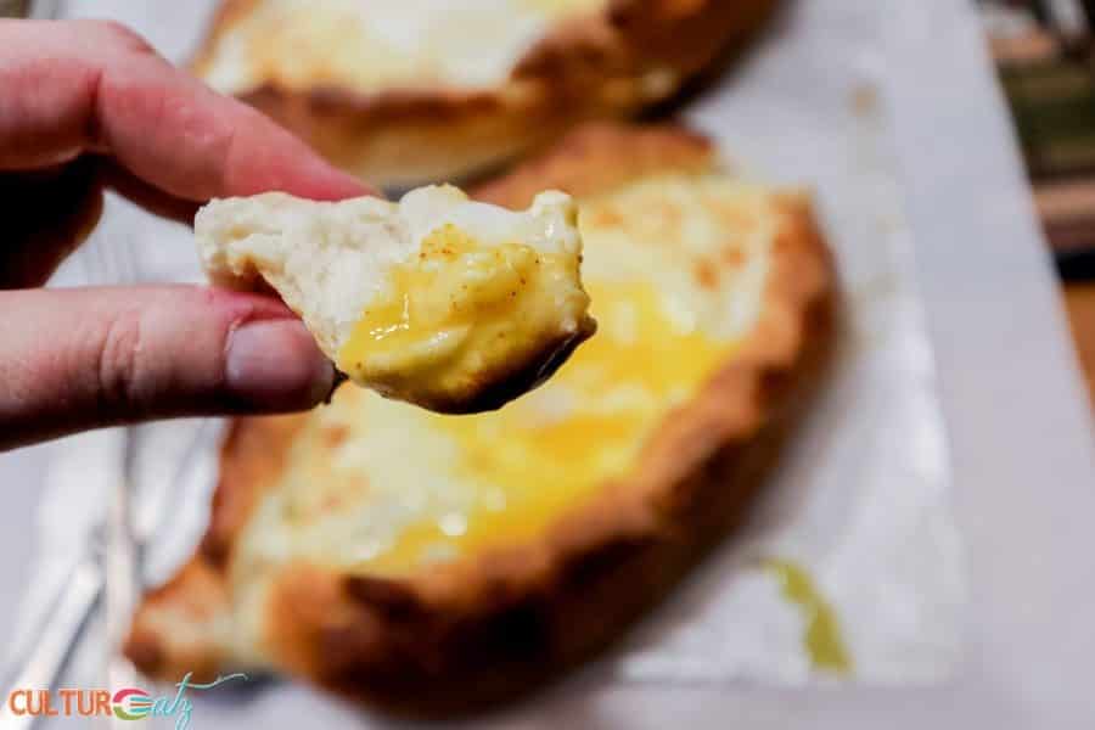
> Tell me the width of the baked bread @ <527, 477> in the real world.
Approx. 10.5cm
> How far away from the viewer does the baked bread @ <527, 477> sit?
Approx. 34.1cm
